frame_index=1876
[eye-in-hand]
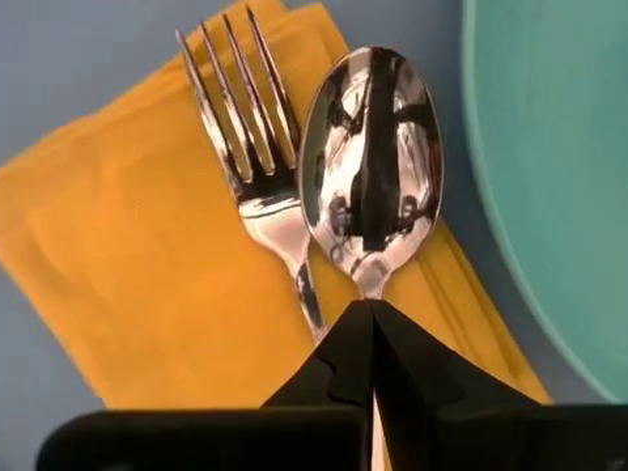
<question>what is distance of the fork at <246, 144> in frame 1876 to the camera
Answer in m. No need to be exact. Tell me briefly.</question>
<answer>Roughly 0.12 metres.</answer>
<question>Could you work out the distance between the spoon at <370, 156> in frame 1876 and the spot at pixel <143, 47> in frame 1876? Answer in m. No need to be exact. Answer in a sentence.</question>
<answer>My estimate is 0.08 metres.</answer>
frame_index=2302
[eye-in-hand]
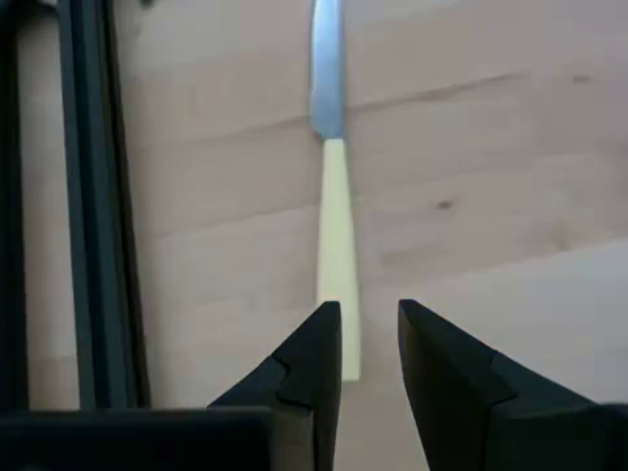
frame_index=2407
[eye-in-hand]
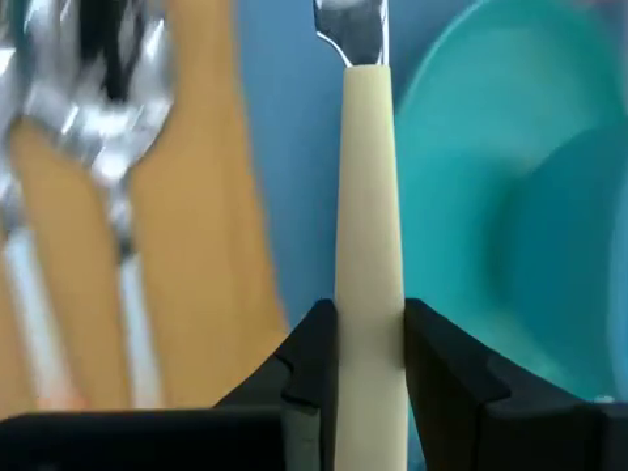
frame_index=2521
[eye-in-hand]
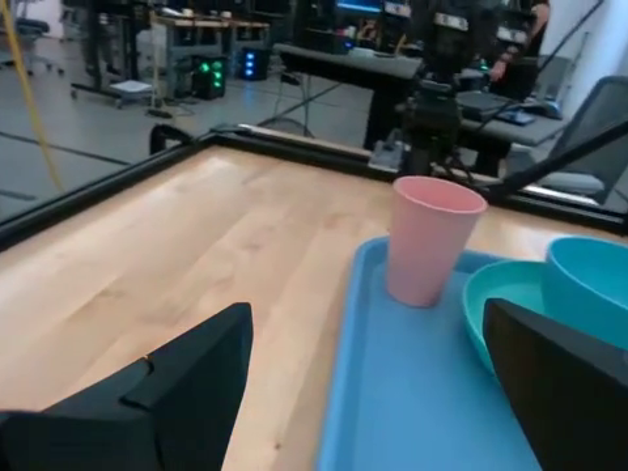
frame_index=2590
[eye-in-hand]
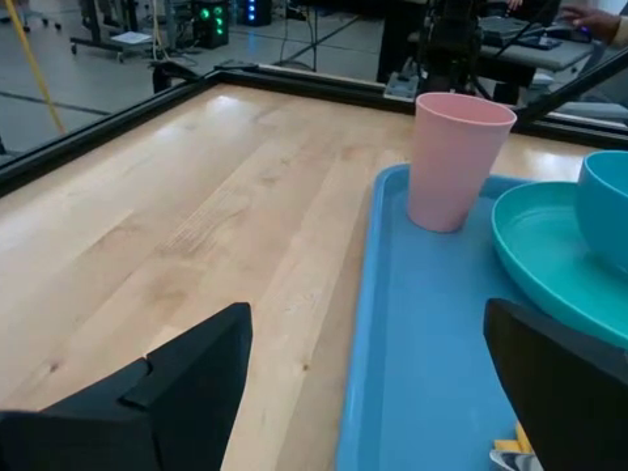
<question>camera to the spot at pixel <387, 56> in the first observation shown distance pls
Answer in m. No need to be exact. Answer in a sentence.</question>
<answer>It's 0.11 metres away.</answer>
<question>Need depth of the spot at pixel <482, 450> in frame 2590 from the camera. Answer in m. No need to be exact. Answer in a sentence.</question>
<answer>It's 0.22 metres away.</answer>
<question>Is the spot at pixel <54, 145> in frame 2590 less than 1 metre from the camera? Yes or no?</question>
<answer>yes</answer>
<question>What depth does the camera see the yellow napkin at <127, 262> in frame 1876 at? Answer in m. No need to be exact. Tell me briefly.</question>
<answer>Estimated at 0.13 metres.</answer>
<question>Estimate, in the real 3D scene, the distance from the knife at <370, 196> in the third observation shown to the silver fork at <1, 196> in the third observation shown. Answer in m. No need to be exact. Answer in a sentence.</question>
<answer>My estimate is 0.10 metres.</answer>
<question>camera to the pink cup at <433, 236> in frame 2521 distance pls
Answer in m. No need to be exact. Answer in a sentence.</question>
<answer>Its depth is about 0.37 metres.</answer>
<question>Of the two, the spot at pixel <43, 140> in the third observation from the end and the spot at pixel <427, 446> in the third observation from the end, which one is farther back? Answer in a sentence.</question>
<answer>The spot at pixel <43, 140> in the third observation from the end is the farther one.</answer>
